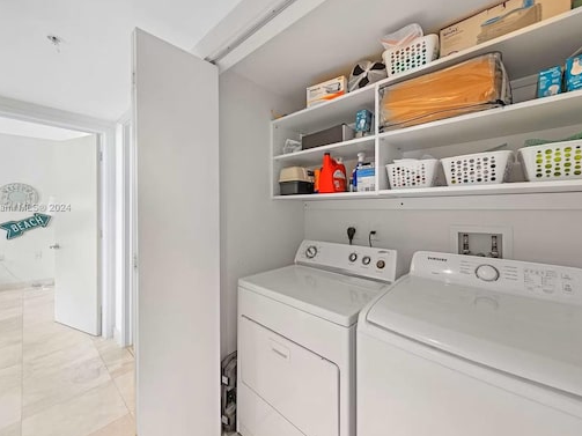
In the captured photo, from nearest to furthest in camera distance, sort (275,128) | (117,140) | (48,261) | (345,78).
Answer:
(345,78) < (275,128) < (117,140) < (48,261)

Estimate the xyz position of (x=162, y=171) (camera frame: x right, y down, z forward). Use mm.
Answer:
(-644, -238, 1224)

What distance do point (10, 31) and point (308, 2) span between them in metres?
1.65

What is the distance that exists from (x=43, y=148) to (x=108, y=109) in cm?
325

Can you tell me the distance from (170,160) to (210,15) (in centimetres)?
77

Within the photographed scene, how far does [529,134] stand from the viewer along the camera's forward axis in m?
1.19

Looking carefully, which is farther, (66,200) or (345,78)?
(66,200)

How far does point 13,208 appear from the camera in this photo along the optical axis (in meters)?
4.21

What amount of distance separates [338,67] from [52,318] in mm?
4311

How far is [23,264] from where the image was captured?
14.4 feet

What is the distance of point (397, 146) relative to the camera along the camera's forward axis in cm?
139

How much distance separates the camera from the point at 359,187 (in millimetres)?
1402

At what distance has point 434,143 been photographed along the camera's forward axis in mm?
1375

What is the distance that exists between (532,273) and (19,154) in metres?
6.61

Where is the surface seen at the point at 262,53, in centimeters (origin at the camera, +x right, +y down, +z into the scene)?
(-17, -98, 140)

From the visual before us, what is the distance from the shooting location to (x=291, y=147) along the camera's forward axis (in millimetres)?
1823

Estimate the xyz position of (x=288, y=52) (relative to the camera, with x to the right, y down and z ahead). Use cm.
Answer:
(-1, -96, 137)

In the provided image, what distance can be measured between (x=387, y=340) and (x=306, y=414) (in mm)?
607

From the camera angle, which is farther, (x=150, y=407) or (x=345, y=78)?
(x=345, y=78)

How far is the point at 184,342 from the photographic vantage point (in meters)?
1.33

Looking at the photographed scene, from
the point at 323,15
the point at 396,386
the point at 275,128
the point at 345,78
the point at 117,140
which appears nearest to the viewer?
the point at 396,386

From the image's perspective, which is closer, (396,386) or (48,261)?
(396,386)

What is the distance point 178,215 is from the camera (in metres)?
1.29
